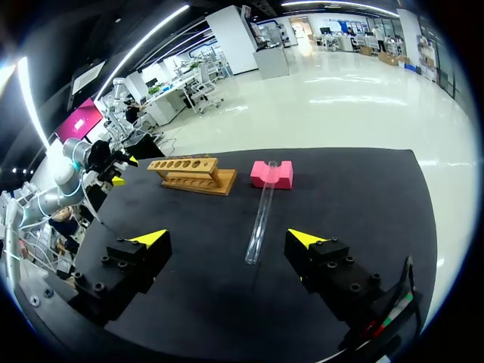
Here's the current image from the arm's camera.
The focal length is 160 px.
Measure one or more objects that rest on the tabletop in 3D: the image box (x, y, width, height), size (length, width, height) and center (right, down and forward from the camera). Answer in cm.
pink test tube holder: [250, 160, 43, 29], [8.2, 4.2, 3.9], [6.4, -1.1, 32.4] cm

